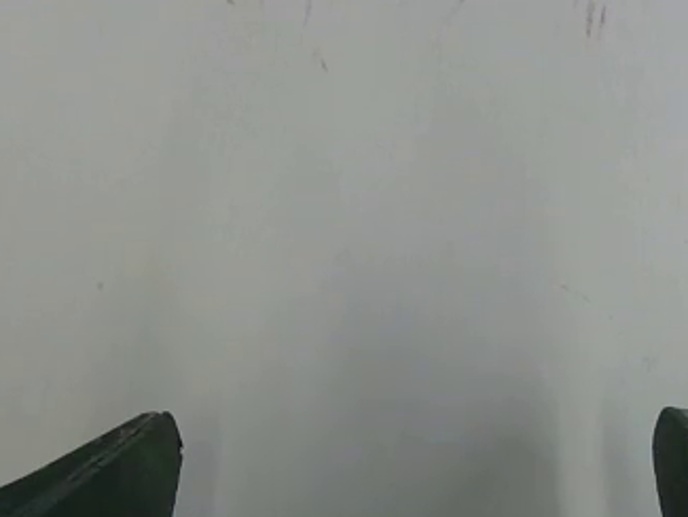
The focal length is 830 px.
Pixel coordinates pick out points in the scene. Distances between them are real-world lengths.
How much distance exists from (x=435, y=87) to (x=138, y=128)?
82 mm

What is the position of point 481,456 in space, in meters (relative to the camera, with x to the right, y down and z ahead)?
(0.031, 0.045, 0.182)

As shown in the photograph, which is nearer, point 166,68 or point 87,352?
point 87,352

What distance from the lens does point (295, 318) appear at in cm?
20.3

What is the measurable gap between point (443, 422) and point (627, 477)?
0.141 ft

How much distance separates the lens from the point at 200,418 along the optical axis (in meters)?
0.19

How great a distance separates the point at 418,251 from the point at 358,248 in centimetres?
1.5

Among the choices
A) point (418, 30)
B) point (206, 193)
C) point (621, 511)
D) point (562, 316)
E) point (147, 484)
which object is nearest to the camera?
point (147, 484)

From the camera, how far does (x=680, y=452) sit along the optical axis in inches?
5.08

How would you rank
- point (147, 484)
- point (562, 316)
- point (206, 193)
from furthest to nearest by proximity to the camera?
point (206, 193)
point (562, 316)
point (147, 484)

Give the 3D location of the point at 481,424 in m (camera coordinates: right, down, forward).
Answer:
(0.032, 0.038, 0.186)

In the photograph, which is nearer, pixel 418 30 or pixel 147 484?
pixel 147 484

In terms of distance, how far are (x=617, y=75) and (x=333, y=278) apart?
0.326 ft

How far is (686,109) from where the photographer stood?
22.3 centimetres

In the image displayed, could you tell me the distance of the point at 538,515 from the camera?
0.17 m

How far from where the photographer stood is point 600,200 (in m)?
0.21

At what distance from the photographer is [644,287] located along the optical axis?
0.20 m

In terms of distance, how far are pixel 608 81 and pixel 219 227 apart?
11.4 cm

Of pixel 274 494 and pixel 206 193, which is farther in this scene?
pixel 206 193

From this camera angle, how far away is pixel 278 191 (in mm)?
221

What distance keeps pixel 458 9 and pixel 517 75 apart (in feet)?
0.10

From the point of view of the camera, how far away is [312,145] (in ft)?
0.75

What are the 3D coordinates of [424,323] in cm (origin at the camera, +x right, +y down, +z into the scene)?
(2.0, 1.6, 19.9)
